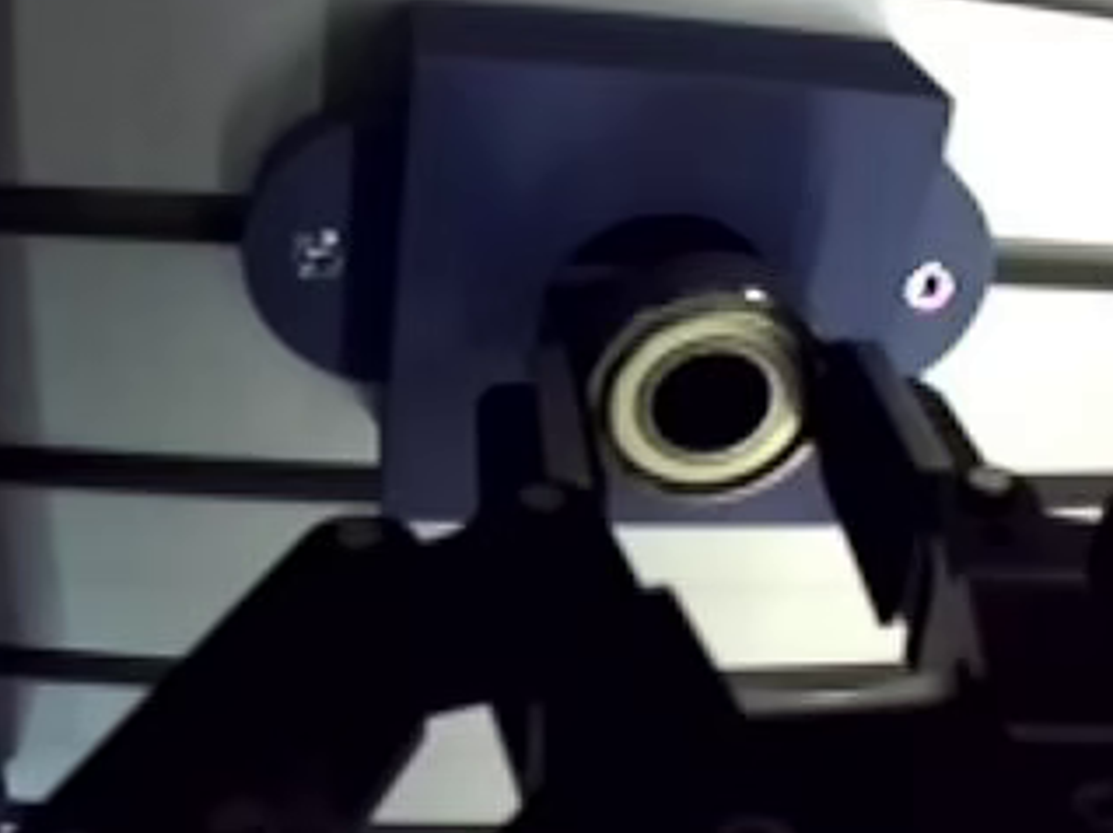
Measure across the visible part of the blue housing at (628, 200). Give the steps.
True size ≈ 10.5 cm
Edges: (259, 317), (947, 100)
Apparent size = √((947 - 259)² + (317 - 100)²) = 721 px
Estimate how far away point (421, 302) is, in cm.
18.4
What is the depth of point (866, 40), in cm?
19.2
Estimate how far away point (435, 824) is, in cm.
27.9
